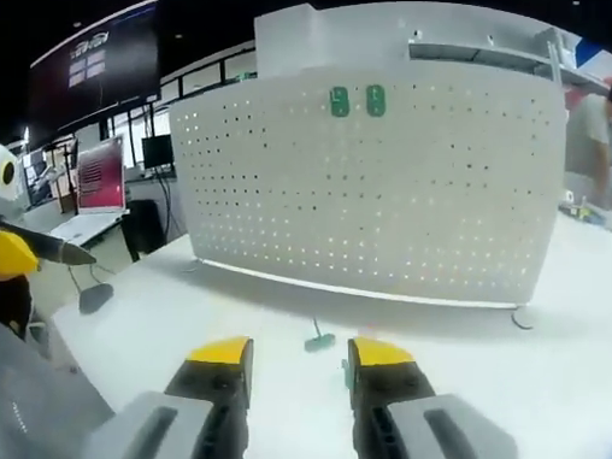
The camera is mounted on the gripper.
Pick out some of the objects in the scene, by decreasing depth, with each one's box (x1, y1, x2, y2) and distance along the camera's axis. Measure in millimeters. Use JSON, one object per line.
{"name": "black computer monitor", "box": [142, 135, 173, 169], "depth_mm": 2575}
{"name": "black office chair", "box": [122, 200, 166, 254], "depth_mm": 2403}
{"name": "laptop", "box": [49, 136, 126, 246], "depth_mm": 682}
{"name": "white pegboard", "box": [171, 61, 565, 304], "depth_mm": 309}

